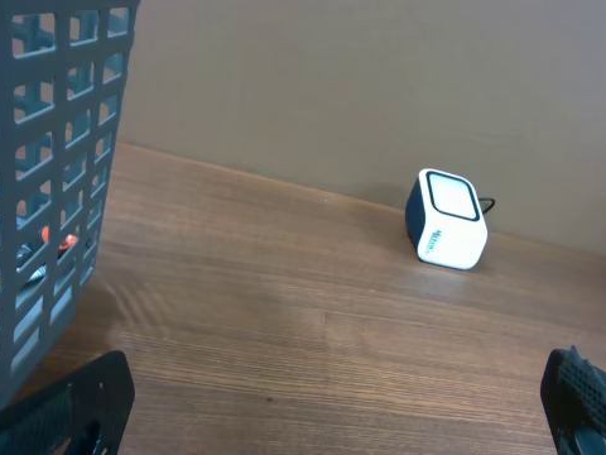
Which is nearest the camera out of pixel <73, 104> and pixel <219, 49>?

Pixel <73, 104>.

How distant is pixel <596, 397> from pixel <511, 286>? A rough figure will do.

Around 51 centimeters.

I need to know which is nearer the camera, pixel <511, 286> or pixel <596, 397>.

Pixel <596, 397>.

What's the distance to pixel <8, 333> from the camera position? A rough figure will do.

Around 20 centimeters.

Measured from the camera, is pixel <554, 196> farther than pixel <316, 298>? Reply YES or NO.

YES.

